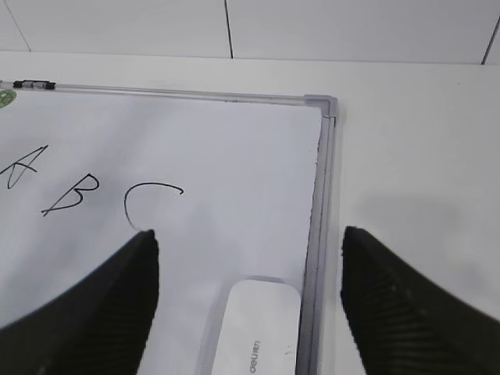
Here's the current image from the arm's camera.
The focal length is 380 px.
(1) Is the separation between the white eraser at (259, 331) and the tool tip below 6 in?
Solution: No.
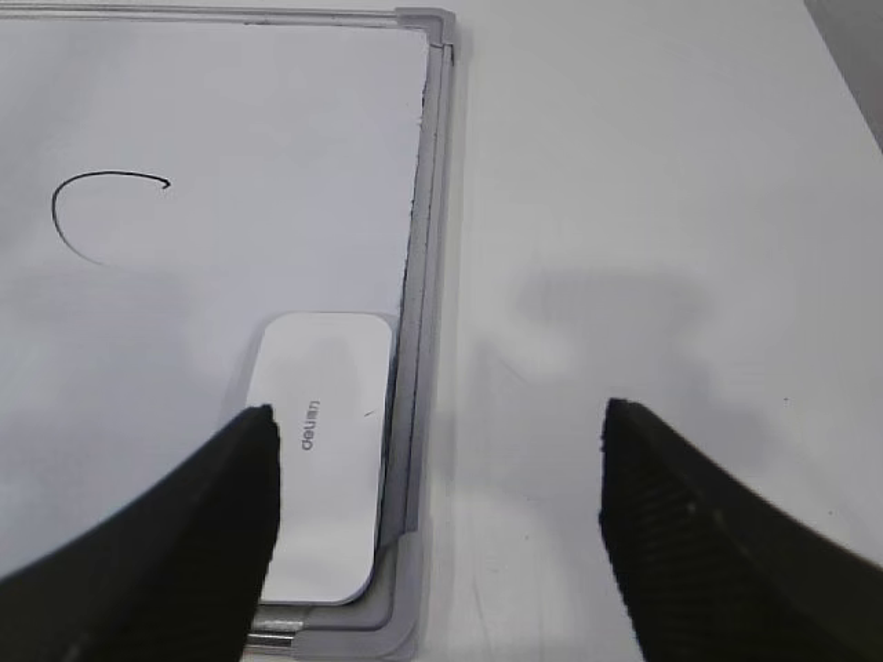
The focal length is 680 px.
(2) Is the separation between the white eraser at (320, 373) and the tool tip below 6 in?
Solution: No.
